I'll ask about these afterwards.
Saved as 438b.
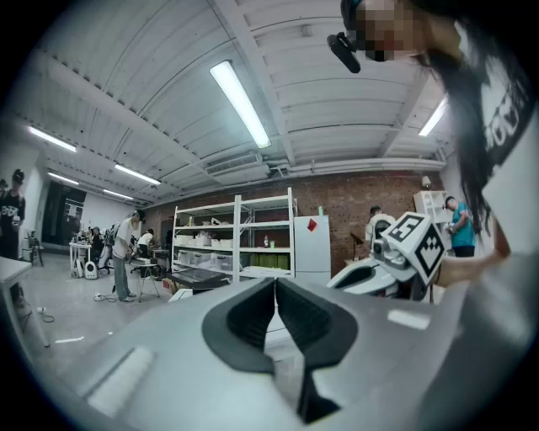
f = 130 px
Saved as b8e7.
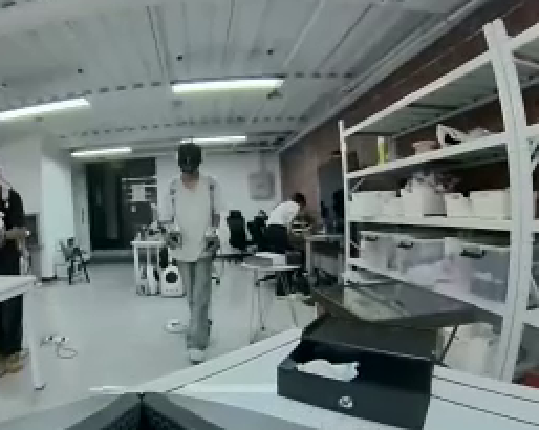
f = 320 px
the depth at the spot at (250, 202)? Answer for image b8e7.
5.66 meters.
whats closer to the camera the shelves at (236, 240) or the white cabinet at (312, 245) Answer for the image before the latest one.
The white cabinet.
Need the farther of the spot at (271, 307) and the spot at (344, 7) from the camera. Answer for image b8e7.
The spot at (271, 307).
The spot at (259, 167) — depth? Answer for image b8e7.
5.72 meters.
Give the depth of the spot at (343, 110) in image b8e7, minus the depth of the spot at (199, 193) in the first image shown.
1.22 meters.
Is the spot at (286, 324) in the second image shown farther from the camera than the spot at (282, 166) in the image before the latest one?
Yes.
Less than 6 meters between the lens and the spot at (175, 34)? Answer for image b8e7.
Yes.
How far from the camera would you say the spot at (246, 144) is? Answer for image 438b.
2.01 meters.
